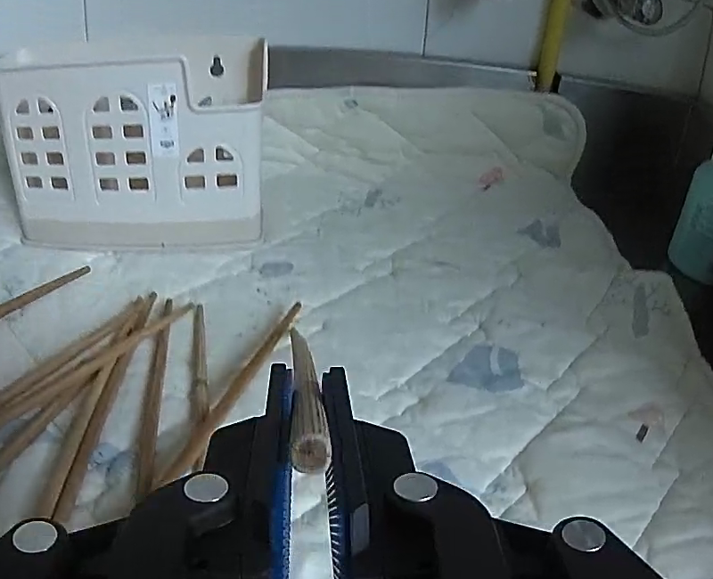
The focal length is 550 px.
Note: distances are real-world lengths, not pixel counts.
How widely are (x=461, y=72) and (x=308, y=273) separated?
25.0 cm

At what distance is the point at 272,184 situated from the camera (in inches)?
18.93

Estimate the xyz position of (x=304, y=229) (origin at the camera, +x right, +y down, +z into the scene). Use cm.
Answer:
(-4.0, -4.6, 42.0)

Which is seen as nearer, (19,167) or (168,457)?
(168,457)

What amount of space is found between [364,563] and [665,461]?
0.250 m

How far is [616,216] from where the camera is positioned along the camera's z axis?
498 millimetres

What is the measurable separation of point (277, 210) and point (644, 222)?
36.2 cm

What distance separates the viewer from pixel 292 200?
459mm

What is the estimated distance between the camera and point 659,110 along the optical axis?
493 millimetres

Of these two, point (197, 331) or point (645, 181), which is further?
point (645, 181)

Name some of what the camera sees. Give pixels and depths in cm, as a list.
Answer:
- teal bottle (712,210): 38.8 cm
- holder (124,148): 33.3 cm

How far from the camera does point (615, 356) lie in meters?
0.315

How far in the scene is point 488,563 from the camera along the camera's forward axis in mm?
66

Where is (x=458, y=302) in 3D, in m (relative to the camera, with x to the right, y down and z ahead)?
(0.067, 0.009, 0.356)

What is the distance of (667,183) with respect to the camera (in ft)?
1.755

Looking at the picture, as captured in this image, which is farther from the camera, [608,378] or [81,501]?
[608,378]

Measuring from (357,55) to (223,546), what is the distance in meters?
0.474

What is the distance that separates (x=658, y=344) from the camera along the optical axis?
0.325 metres
